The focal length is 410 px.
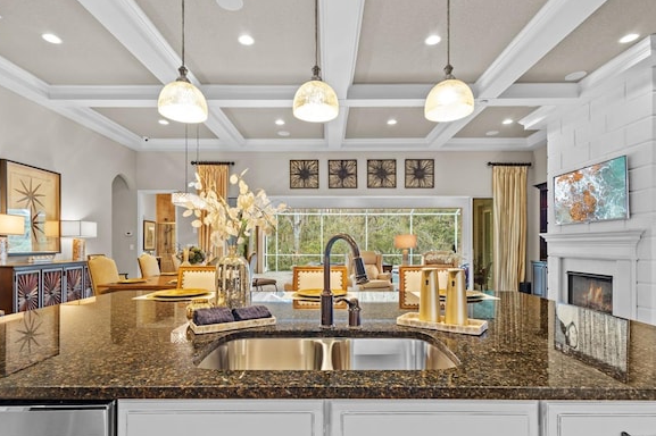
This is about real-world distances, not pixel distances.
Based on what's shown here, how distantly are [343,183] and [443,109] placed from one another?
4.84m

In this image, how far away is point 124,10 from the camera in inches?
113

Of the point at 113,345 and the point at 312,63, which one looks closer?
the point at 113,345

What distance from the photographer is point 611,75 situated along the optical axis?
3.82 metres

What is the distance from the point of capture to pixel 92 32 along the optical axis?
10.7 feet

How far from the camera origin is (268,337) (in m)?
1.41

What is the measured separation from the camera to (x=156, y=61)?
3594 millimetres

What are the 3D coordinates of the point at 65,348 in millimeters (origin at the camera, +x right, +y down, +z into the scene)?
(-754, 374, 1169)

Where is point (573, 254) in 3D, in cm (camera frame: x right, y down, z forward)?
(275, 42, 456)

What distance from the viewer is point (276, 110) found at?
16.8 ft

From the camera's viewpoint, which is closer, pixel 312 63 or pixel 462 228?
pixel 312 63

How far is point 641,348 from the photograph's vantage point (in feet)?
3.82

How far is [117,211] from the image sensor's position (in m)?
7.06

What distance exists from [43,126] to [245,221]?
4337mm

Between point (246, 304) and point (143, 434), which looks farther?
point (246, 304)

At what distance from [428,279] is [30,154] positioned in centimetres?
480

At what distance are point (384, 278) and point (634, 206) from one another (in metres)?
4.12

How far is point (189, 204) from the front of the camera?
1689 mm

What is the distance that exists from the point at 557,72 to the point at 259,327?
4059mm

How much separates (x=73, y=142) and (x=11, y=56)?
5.52ft

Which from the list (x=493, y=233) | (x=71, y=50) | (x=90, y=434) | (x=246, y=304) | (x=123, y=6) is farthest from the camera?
(x=493, y=233)

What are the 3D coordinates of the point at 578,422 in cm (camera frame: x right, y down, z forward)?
(54, 44, 87)

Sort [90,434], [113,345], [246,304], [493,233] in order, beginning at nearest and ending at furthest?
[90,434] → [113,345] → [246,304] → [493,233]
